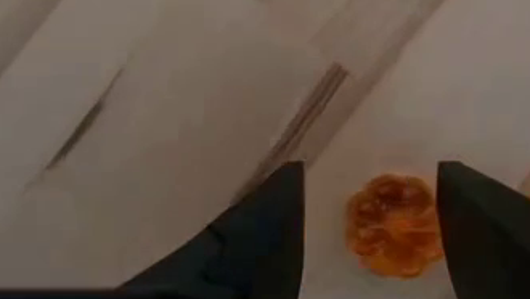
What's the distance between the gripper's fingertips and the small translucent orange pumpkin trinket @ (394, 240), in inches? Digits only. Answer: 0.6
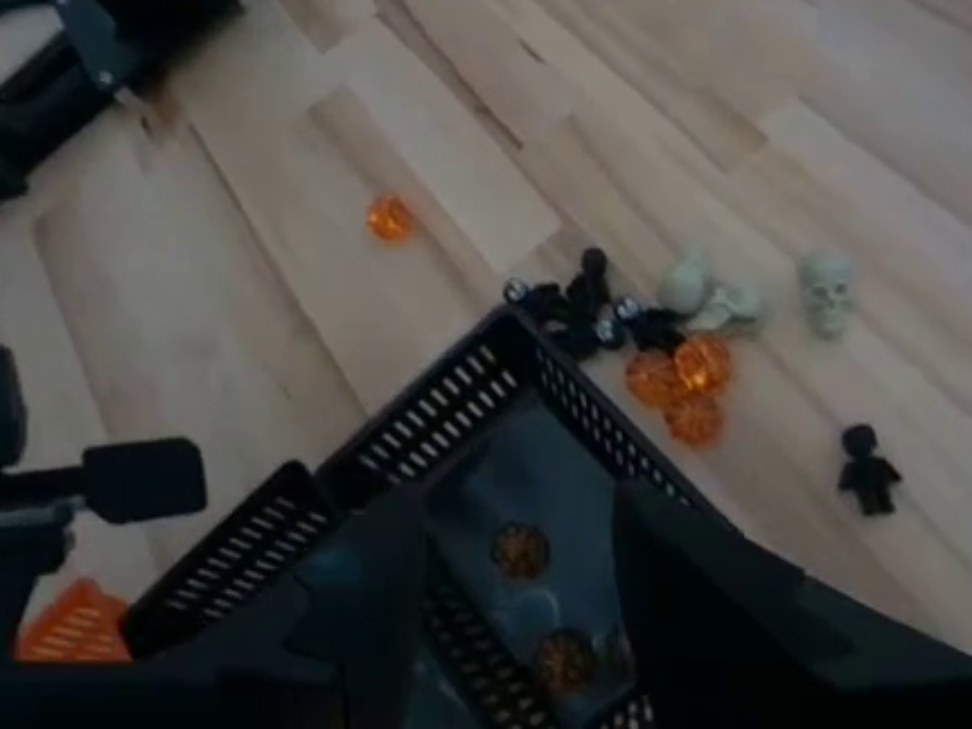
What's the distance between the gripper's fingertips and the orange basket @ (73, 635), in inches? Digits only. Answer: 12.3
